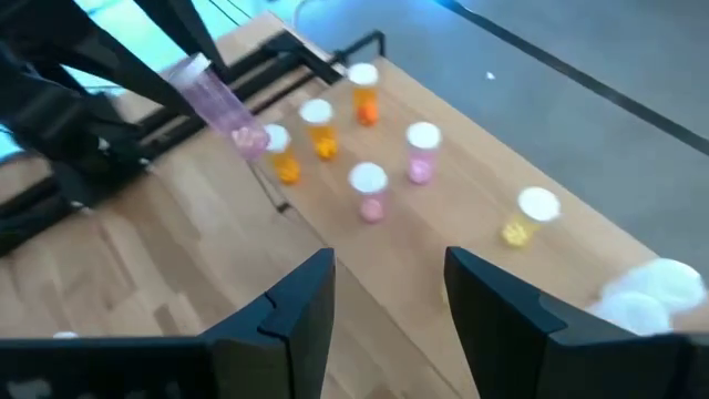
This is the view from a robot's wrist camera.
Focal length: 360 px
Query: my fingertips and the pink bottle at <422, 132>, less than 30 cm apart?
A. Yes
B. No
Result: A
